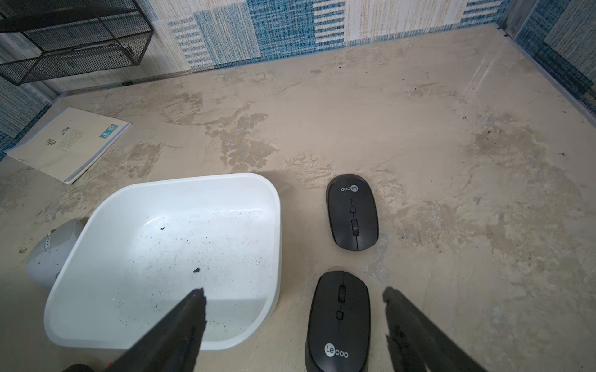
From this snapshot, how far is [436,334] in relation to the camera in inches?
2.67

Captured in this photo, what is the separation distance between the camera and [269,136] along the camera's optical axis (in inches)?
15.31

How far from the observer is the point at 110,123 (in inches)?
19.33

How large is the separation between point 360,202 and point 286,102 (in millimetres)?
266

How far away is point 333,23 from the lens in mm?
492

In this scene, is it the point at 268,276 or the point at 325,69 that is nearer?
the point at 268,276

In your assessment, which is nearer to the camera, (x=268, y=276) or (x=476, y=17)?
(x=268, y=276)

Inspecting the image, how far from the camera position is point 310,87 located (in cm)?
44.2

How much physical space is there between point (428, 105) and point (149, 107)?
0.606m

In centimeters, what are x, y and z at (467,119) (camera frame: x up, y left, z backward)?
(9.7, -27.6, -33.3)

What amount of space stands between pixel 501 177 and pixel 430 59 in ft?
0.900

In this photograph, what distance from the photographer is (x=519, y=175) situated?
0.273m

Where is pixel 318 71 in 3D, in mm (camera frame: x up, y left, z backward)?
(233, -54, -465)

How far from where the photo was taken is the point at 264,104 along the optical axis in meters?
0.439

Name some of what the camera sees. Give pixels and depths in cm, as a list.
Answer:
- black mouse [339,321]: 20.1 cm

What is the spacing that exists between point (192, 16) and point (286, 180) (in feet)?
1.493

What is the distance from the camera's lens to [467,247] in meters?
0.240

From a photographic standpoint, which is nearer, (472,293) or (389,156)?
(472,293)
